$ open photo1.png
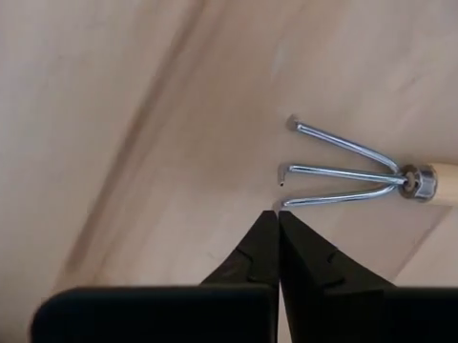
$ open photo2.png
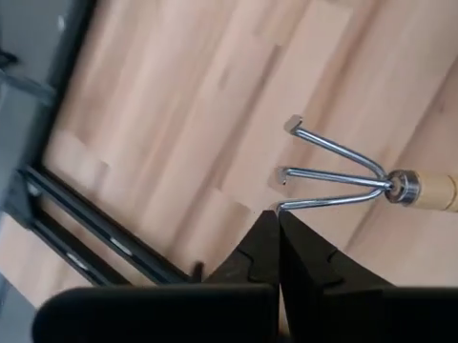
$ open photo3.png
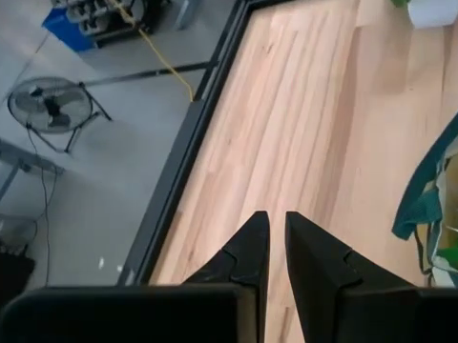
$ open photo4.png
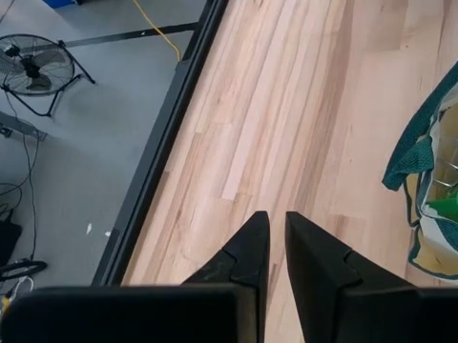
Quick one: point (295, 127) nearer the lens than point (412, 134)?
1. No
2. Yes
1. No
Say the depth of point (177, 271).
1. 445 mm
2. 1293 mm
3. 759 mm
1. 445 mm
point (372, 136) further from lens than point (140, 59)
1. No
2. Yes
1. No
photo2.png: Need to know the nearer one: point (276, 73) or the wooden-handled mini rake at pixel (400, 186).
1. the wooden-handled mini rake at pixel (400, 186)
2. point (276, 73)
1. the wooden-handled mini rake at pixel (400, 186)
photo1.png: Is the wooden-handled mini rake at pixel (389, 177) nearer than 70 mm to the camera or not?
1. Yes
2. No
2. No
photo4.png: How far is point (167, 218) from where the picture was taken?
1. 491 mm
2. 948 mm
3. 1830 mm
1. 491 mm
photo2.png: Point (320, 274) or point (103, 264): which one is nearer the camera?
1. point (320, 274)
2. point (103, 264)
1. point (320, 274)
